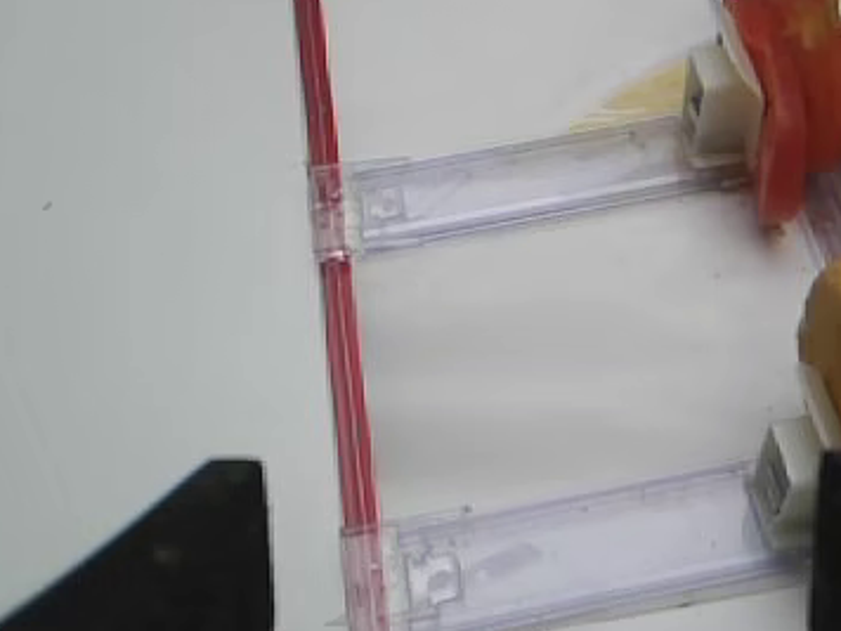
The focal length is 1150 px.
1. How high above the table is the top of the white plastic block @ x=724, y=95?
4.7 cm.
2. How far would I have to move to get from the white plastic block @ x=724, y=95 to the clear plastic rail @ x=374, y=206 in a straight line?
12.7 cm.
